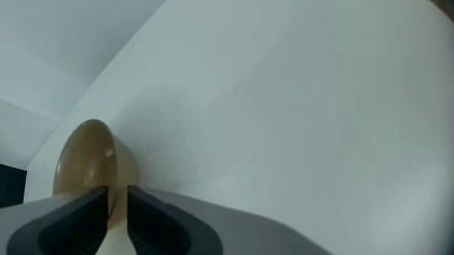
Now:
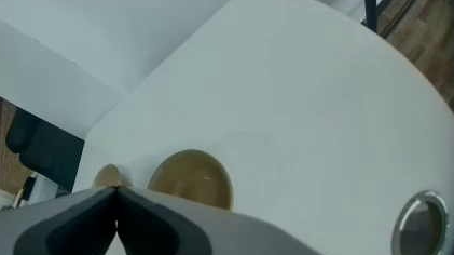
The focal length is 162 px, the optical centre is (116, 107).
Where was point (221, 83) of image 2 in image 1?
[240, 97]
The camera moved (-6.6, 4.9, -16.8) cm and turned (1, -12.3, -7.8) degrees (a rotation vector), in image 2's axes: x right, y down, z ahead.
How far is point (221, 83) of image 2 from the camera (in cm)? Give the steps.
Match in image 1: (240, 97)
Lens distortion: too large to triangulate
Depth by eye ≈ 25.2 cm
